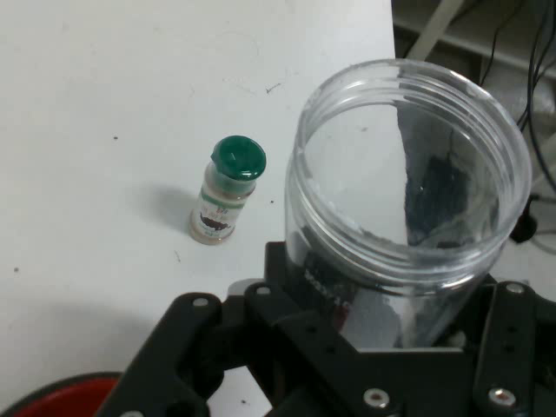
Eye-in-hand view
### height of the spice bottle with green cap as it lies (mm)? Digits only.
103

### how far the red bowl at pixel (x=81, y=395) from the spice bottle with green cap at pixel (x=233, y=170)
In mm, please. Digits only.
161

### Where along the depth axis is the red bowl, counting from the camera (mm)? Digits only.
298

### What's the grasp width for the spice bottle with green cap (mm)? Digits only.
33

